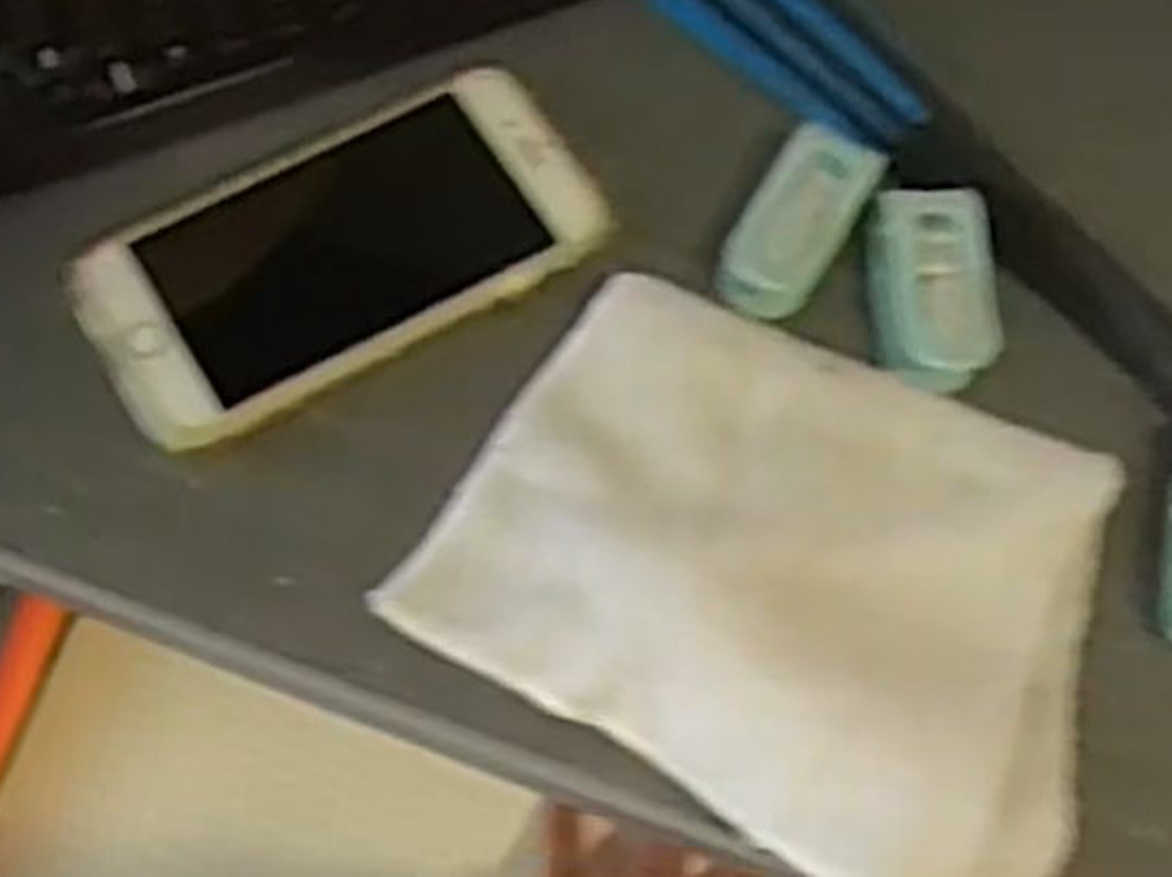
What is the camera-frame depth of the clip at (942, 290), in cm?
45.0
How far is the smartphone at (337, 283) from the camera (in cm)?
45.9
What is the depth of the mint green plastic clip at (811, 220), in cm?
45.7
